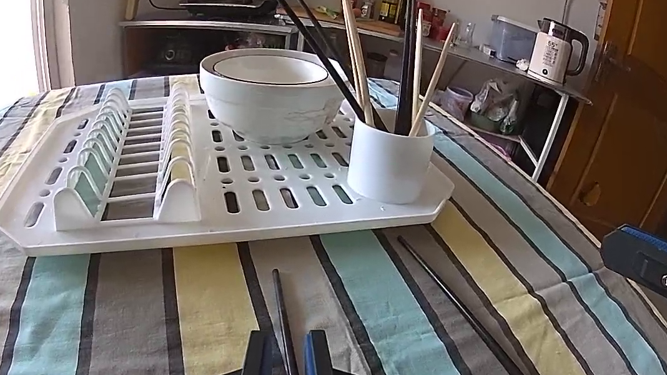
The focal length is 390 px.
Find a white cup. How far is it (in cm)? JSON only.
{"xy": [388, 167], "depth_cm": 28.8}
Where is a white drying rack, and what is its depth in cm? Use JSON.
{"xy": [145, 173], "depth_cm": 31.9}
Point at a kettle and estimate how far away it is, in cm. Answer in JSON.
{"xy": [551, 54], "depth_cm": 100.0}
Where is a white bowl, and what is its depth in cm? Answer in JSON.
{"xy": [273, 97], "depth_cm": 31.5}
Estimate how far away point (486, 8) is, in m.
1.297
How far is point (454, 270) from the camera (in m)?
0.269
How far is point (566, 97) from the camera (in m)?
1.067
